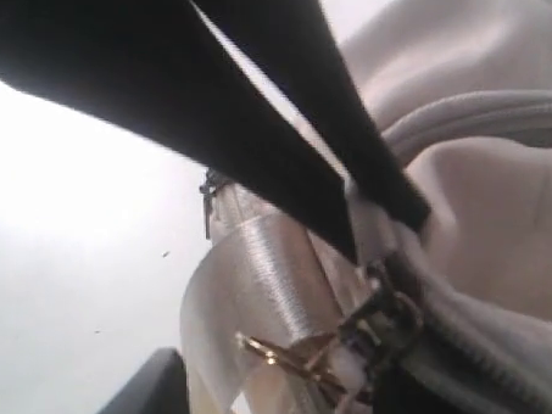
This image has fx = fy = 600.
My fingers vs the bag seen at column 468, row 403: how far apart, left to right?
Right: 0.027 metres

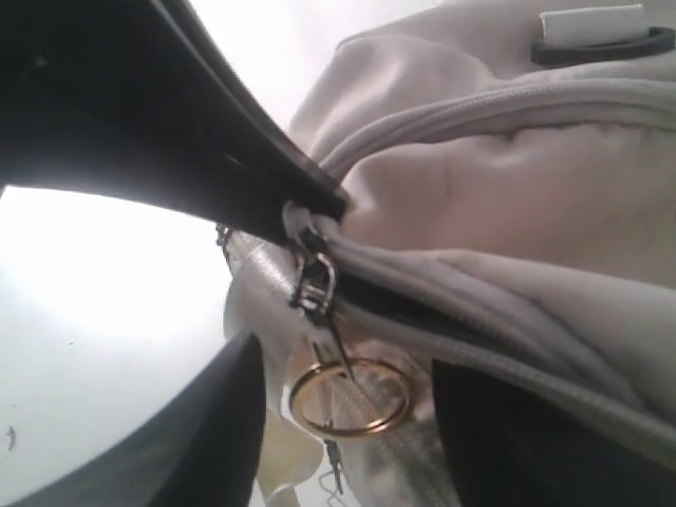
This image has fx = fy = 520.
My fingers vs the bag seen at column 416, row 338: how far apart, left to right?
Right: 0.012 metres

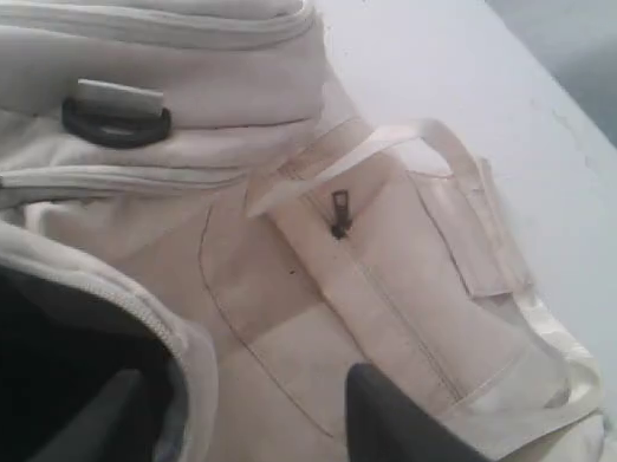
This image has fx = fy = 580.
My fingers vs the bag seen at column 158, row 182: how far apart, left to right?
Left: 0.036 metres

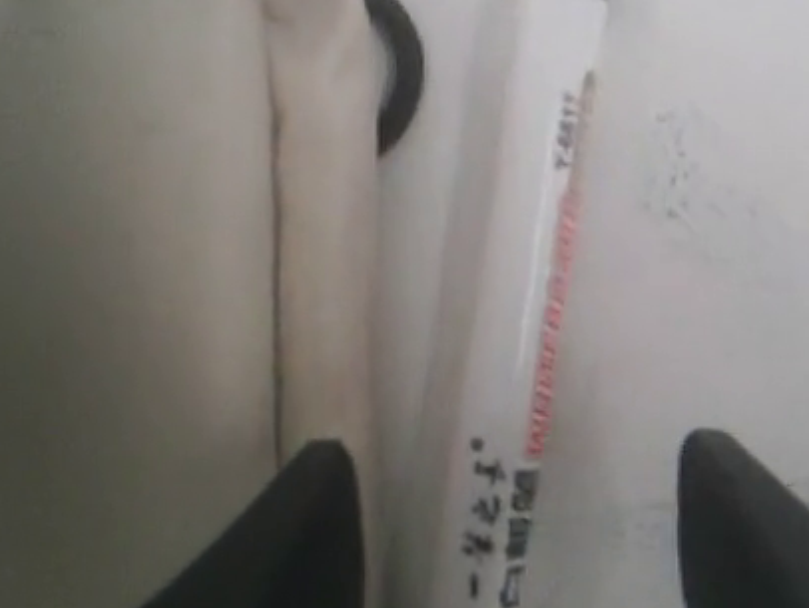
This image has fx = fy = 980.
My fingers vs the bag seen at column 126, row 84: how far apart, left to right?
Left: 0.056 metres

